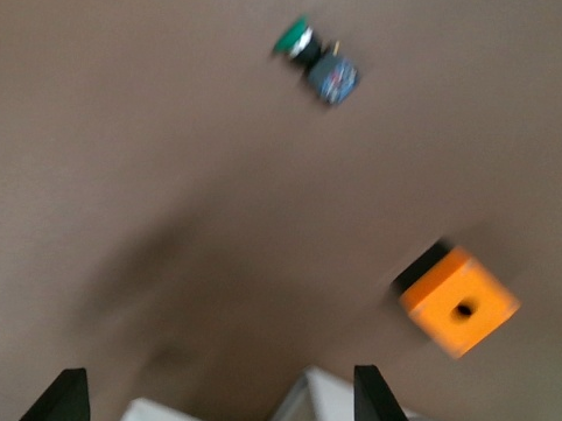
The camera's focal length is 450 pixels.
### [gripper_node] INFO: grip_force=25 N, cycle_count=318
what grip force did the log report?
The log reported a grip force of 25 N.

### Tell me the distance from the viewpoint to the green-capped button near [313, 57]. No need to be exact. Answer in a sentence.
Measured from the camera, the green-capped button near [313, 57] is 41 centimetres away.

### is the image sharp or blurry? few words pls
Somewhat blurry

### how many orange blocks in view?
Just one

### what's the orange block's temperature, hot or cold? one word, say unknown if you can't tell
Unknown

